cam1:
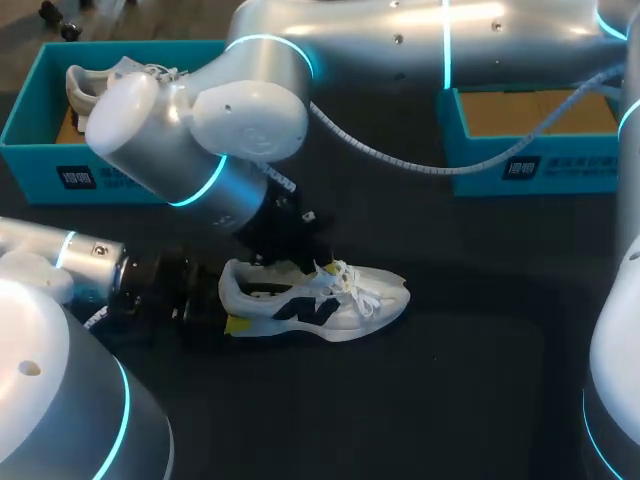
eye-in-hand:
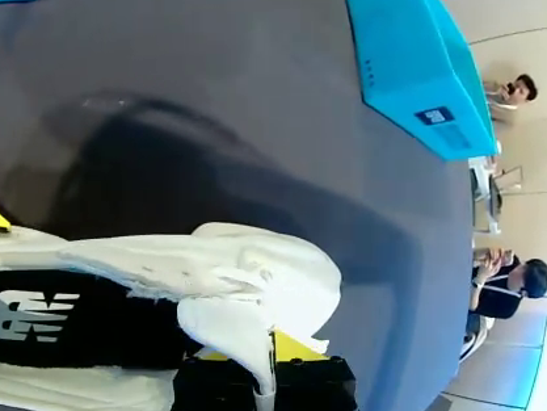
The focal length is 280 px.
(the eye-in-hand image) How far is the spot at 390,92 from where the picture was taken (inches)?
12.9 inches
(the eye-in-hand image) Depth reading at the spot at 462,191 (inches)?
26.0 inches
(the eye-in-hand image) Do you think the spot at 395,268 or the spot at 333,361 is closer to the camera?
the spot at 333,361
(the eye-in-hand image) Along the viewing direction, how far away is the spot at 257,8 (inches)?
10.2 inches
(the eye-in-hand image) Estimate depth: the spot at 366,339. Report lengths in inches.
12.8 inches
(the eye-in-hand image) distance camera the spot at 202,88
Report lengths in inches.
8.4 inches
